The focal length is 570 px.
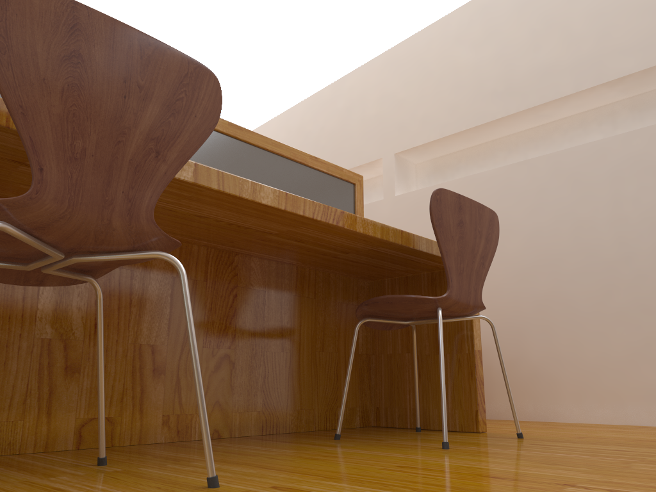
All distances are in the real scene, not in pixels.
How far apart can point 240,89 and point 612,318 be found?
3480 millimetres

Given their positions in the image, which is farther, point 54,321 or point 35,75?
point 54,321

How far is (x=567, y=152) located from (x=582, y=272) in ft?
1.83

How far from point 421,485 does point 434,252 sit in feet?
3.39

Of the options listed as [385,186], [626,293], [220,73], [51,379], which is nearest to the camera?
[51,379]

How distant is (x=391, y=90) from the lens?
3422 mm

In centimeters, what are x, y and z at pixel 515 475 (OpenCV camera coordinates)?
(32, 39, 97)

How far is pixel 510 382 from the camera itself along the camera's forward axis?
8.52ft

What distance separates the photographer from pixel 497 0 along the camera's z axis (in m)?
3.01

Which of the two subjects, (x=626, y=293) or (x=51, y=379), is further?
(x=626, y=293)

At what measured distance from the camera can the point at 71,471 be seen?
102 centimetres

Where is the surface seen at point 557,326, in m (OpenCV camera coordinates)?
(1.01, 0.35, 2.50)

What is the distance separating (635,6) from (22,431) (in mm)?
2802

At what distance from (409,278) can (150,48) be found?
1.45 metres

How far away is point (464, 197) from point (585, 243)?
1109 mm

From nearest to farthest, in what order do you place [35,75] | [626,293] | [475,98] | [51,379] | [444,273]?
[35,75]
[51,379]
[444,273]
[626,293]
[475,98]

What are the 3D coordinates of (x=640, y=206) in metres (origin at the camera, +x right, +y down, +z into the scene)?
(1.29, -0.16, 2.35)

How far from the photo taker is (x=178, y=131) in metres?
0.93

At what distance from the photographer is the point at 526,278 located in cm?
263

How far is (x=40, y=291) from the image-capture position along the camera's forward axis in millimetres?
1355

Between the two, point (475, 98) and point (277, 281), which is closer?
point (277, 281)

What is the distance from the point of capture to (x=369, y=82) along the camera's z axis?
3.56 meters

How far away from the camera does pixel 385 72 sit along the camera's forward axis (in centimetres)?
348
